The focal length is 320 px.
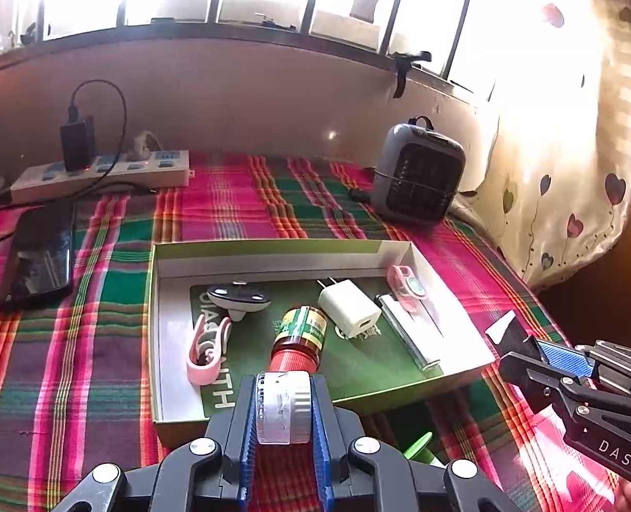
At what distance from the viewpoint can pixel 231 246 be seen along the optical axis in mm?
249

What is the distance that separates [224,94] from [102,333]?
39.4 centimetres

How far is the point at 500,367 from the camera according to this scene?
16.5 centimetres

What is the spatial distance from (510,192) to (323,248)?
514 millimetres

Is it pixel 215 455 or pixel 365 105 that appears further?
pixel 365 105

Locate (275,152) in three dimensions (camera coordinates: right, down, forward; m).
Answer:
(-0.063, -0.177, 0.519)

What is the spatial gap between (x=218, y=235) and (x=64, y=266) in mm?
152

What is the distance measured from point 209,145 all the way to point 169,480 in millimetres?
498

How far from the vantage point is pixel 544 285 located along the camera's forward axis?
21.80 inches

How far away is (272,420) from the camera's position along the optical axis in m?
0.09

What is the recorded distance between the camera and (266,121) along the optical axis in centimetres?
48.2

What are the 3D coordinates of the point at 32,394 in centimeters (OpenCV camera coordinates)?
(-18.3, 8.3, 13.1)

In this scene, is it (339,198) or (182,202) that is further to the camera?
(339,198)

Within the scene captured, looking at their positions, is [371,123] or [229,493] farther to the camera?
[371,123]

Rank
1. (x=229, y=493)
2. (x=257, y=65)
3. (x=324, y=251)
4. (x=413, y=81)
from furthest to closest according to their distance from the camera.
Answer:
(x=413, y=81), (x=257, y=65), (x=324, y=251), (x=229, y=493)

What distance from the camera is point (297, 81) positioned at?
45.5 cm

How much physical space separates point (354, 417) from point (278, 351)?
10.1cm

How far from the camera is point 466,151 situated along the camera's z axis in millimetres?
616

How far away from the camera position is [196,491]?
0.05 m

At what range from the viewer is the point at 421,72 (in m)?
0.50

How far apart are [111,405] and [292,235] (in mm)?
242

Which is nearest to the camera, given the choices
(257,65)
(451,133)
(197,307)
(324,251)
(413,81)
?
(197,307)

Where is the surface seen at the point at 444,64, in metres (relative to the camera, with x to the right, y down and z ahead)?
(0.255, -0.376, 0.503)
